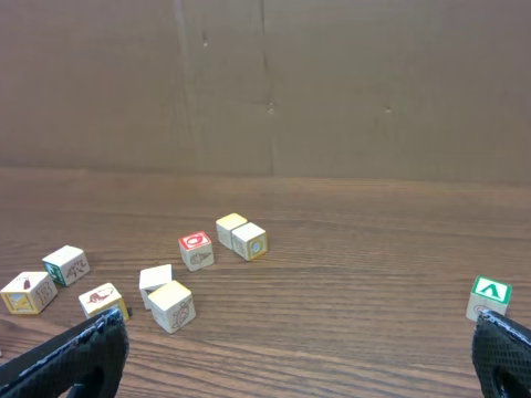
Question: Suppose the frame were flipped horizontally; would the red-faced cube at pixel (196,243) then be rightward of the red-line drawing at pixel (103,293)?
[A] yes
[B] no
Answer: B

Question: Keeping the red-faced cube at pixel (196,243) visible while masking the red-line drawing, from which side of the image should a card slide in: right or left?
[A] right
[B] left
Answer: B

